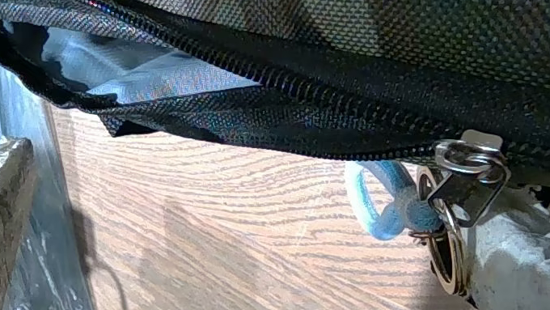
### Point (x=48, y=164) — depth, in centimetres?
49.6 centimetres.

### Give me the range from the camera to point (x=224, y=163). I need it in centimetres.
36.3 centimetres.

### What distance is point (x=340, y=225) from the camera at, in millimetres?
317 millimetres.

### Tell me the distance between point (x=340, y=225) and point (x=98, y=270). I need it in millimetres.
310 millimetres.

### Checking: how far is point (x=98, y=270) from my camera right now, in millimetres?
518 millimetres.

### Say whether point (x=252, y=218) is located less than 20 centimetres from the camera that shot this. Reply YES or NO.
NO.

